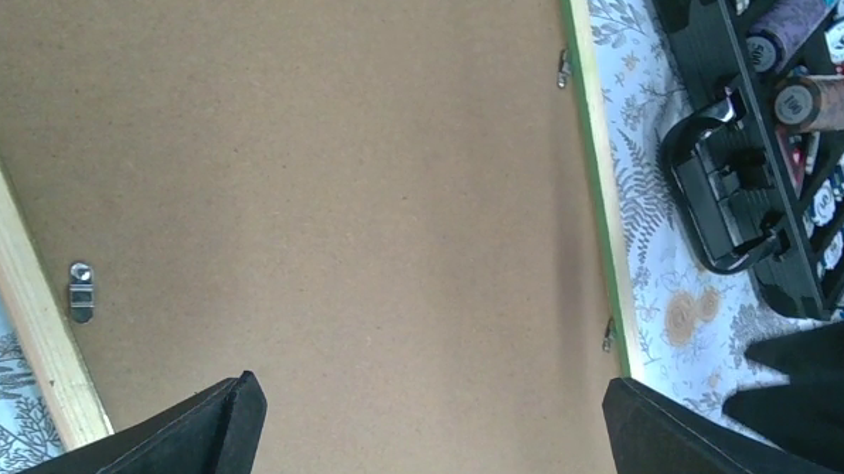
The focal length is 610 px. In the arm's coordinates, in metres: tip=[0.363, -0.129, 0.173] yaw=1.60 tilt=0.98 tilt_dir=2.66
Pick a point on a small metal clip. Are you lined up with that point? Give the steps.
Small metal clip: at (81, 290)
Going straight down, the gripper lands at: (237, 332)
Gap right in the picture ≈ -0.060 m
Gap up in the picture ≈ 0.020 m
Picture right, in the arm's axes = (cos(yaw), sin(yaw)) = (cos(1.60), sin(1.60)) = (-0.029, 1.000)
Picture up, in the arm's axes = (-sin(yaw), cos(yaw)) = (-1.000, -0.029)
Move = gap right × picture right + gap up × picture up = -0.060 × (-0.029, 1.000) + 0.020 × (-1.000, -0.029) = (-0.018, -0.061) m
Target = tip + move = (0.363, -0.129) + (-0.018, -0.061) = (0.345, -0.190) m
Distance to move = √((-0.018)² + (-0.061)²) = 0.064 m
Lined up (within 0.02 m)? 0.064 ≥ 0.02, so no
